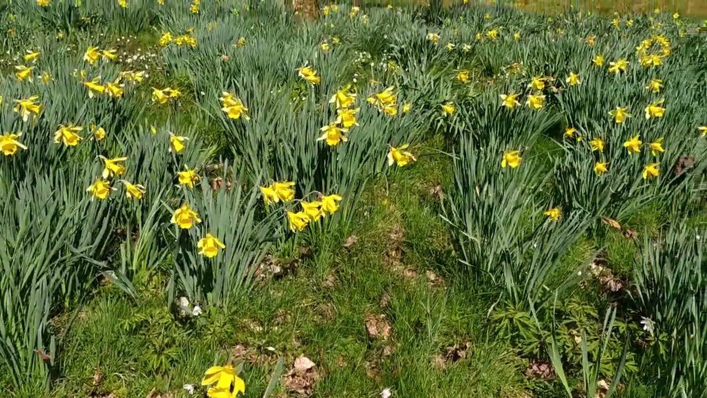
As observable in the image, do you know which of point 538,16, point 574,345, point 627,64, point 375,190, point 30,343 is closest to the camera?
point 30,343

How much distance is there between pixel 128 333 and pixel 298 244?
83 centimetres

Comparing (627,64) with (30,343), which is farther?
(627,64)

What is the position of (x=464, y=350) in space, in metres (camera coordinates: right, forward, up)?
(0.41, 2.01, -0.57)

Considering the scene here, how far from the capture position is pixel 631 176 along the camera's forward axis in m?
2.67

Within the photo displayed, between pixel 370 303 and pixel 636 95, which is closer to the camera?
pixel 370 303

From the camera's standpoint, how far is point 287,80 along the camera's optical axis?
13.2ft

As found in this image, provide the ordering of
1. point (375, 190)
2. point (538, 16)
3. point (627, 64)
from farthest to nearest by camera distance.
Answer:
1. point (538, 16)
2. point (627, 64)
3. point (375, 190)

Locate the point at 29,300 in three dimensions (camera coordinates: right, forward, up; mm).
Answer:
(-973, 1621, -304)

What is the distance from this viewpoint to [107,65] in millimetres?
3734

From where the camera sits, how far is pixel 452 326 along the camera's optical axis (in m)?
2.08

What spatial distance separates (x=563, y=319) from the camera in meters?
2.08

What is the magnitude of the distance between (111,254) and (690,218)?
9.15ft

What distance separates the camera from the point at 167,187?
2.34 metres

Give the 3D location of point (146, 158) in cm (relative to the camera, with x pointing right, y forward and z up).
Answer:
(-90, 234, 18)

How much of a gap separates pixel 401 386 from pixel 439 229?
3.28 feet

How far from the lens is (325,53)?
14.1ft

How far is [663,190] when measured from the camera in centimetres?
284

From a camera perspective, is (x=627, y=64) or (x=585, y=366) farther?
(x=627, y=64)

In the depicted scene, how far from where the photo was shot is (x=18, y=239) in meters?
1.70

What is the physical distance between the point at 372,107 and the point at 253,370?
1.57 metres

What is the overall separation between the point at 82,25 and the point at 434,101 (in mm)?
4211

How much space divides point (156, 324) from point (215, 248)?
411mm
